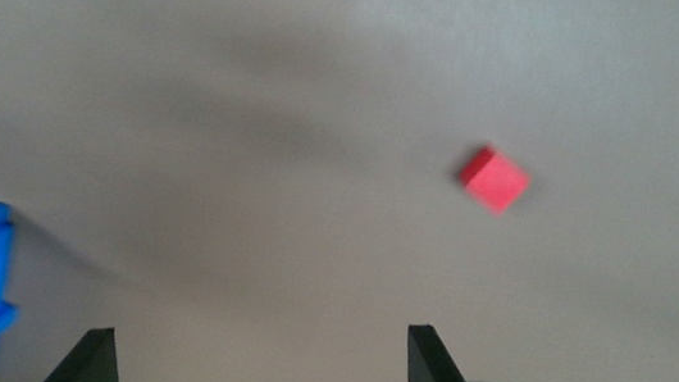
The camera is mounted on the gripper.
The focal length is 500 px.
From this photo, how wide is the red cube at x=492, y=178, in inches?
1.8in.
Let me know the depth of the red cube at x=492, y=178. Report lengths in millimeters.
382mm.
